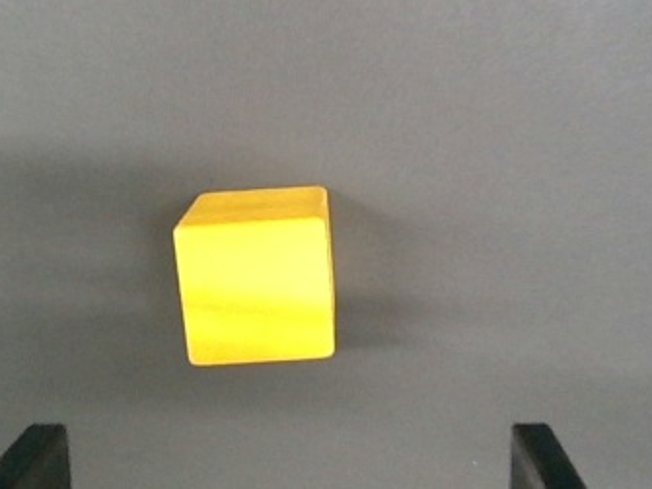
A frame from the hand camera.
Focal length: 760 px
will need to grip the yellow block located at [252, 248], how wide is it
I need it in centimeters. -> 5.0 cm or so.
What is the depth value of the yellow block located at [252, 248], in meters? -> 0.250 m.
